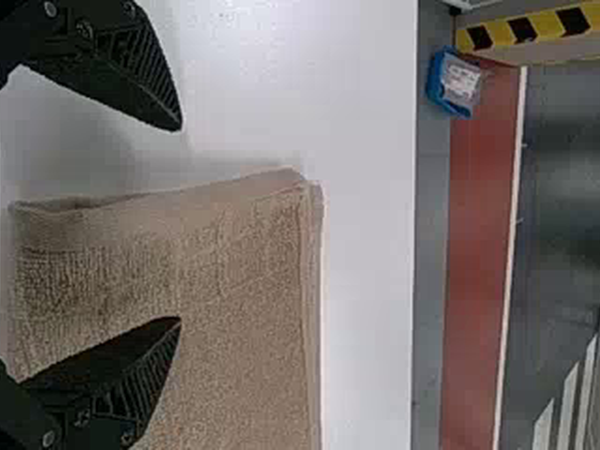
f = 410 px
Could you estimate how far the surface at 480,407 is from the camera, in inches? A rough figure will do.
Approximately 106 inches.
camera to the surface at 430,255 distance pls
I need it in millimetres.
1934 millimetres or so.
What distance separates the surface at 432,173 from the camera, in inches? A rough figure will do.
It's roughly 73 inches from the lens.
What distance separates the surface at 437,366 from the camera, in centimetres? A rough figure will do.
Estimated at 215 centimetres.
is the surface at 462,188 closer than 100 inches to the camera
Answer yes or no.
Yes.
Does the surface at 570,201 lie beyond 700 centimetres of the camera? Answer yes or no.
No.
